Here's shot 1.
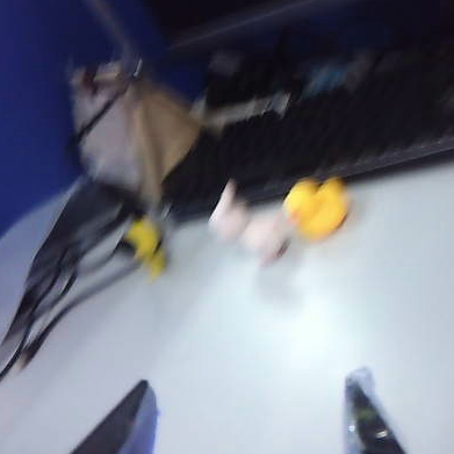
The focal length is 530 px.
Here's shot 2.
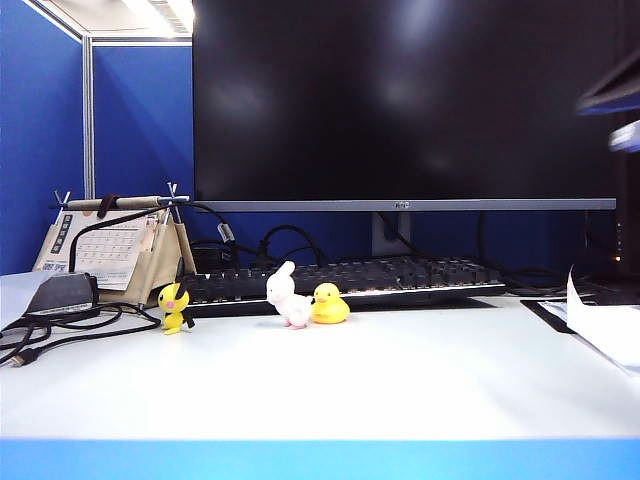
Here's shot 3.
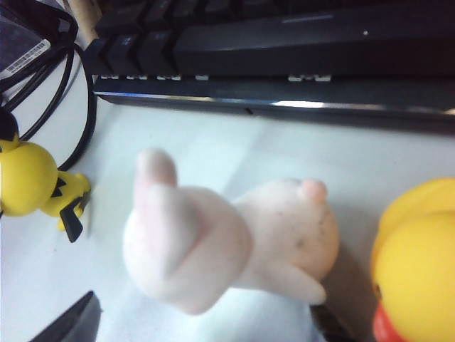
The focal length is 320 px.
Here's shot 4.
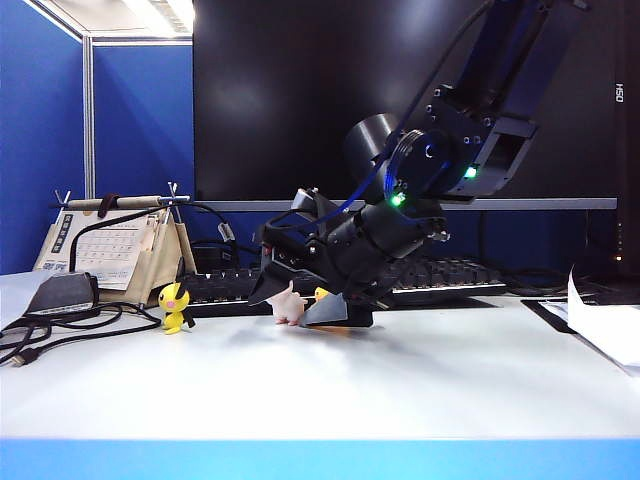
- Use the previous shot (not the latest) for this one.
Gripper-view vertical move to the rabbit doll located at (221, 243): up
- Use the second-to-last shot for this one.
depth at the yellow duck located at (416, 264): 6.2cm
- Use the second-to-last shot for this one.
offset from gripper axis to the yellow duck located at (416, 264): right 4.5cm; up 3.4cm
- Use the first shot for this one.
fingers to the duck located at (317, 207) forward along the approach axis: 27.8cm
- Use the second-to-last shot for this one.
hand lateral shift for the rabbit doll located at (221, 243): right 0.6cm
